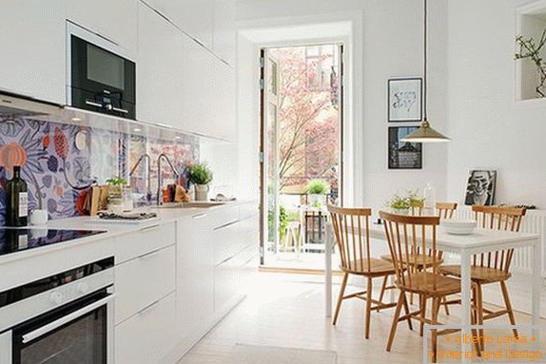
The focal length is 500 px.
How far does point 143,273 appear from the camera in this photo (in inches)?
99.1

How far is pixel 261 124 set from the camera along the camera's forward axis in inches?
222

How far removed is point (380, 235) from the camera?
11.4ft

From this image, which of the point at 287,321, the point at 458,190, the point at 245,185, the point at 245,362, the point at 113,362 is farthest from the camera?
the point at 245,185

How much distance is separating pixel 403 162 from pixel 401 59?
3.26 feet

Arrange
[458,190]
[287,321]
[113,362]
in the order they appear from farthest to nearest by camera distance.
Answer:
1. [458,190]
2. [287,321]
3. [113,362]

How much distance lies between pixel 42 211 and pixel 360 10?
3584 mm

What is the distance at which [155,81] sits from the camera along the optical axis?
3.17 metres

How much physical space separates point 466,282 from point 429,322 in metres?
0.47

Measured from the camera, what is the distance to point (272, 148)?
5.82 m

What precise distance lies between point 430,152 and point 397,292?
137 cm

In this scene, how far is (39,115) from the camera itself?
8.04ft

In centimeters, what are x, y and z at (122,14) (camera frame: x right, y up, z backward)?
(-84, 93, -276)

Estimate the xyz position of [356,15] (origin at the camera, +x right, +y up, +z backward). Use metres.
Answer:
(0.82, 1.64, -4.88)

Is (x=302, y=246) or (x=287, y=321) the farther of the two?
(x=302, y=246)

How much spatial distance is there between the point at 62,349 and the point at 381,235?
2.23 meters

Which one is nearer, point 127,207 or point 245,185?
point 127,207

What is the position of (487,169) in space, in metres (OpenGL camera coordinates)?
(1.87, 0.11, -4.31)

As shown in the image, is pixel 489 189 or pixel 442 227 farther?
pixel 489 189

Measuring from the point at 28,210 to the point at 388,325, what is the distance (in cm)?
257

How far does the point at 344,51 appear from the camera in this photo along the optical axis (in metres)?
5.33

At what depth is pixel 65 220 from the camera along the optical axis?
276cm

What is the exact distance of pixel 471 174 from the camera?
4439 millimetres
